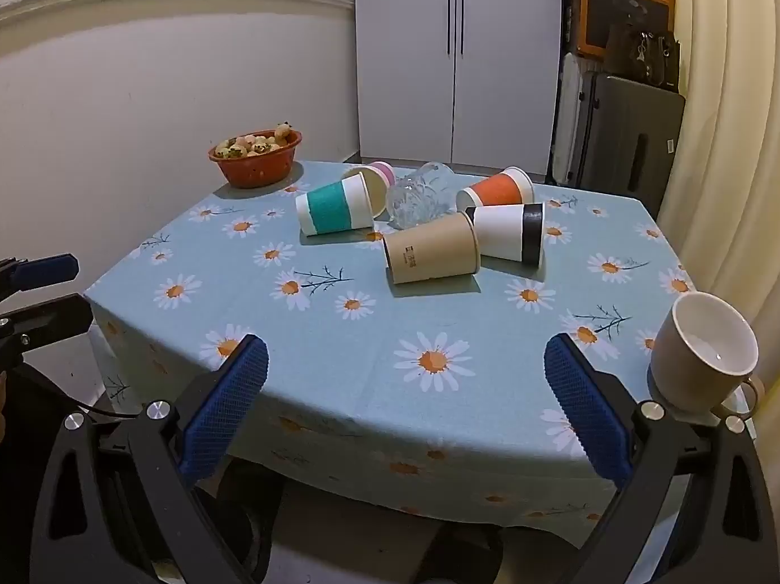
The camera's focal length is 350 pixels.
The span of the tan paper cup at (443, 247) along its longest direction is nine centimetres.
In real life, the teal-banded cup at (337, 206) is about nine centimetres long.
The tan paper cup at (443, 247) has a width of six centimetres.
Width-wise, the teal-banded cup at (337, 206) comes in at six centimetres.
